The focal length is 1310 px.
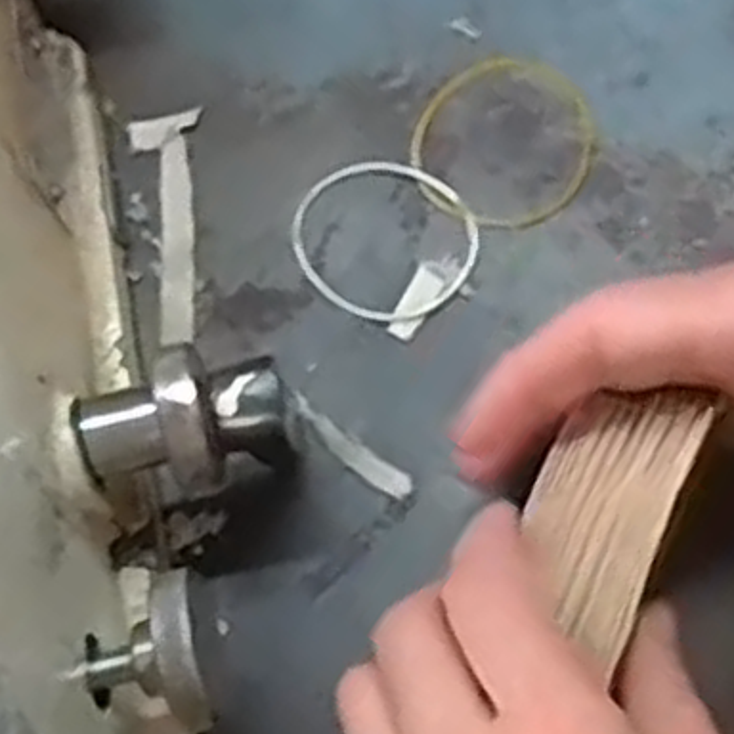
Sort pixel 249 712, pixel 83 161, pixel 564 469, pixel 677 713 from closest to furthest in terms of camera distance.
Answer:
pixel 677 713 → pixel 564 469 → pixel 249 712 → pixel 83 161

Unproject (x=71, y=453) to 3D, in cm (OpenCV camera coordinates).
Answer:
(-6.8, 2.0, 30.5)

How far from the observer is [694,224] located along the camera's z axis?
37.1 centimetres

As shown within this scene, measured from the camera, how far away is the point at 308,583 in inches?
13.78

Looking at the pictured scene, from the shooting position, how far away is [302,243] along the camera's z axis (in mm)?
379

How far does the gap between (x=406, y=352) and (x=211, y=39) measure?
0.121m

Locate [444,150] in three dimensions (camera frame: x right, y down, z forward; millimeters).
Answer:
(23, -65, 388)

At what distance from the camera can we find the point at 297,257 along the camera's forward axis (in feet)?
1.242

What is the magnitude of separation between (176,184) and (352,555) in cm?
12.3

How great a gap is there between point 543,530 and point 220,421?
3.11 inches

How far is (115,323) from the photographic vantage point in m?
0.361

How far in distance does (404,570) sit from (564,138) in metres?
0.136

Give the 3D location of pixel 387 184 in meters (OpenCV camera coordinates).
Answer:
(0.006, -0.054, 0.384)

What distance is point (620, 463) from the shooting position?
0.303 metres

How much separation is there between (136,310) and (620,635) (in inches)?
6.65

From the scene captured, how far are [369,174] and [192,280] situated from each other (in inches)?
2.37

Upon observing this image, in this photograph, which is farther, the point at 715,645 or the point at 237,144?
the point at 237,144

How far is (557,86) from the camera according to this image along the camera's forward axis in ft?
1.283

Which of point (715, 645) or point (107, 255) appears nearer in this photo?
point (715, 645)

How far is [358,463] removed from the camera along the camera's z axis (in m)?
0.353

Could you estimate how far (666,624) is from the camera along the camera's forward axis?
0.999ft

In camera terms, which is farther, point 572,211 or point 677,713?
point 572,211

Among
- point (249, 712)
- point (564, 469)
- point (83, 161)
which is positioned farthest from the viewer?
point (83, 161)
